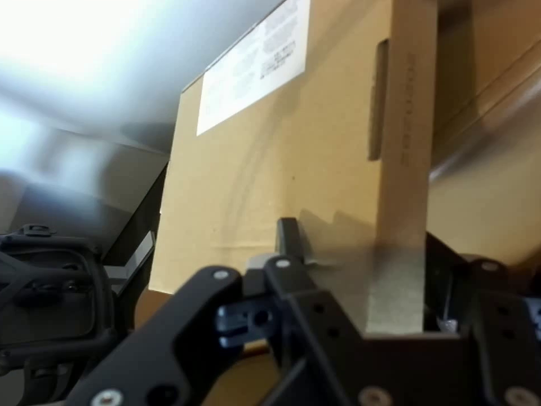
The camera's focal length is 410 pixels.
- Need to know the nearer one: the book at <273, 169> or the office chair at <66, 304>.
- The book.
